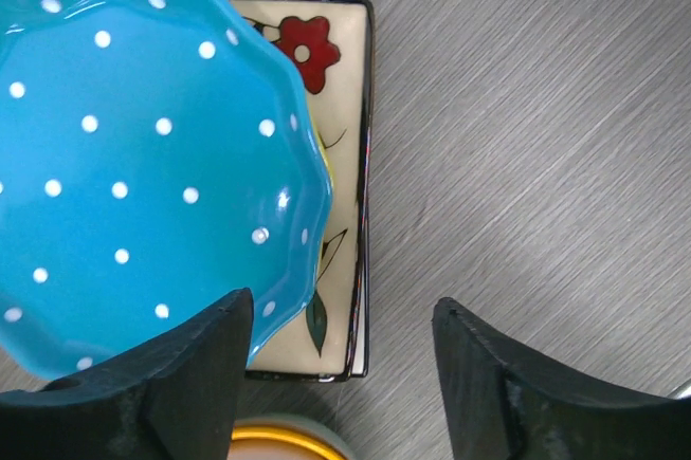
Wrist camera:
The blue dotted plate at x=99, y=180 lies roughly 0.15 metres from the fingertips.
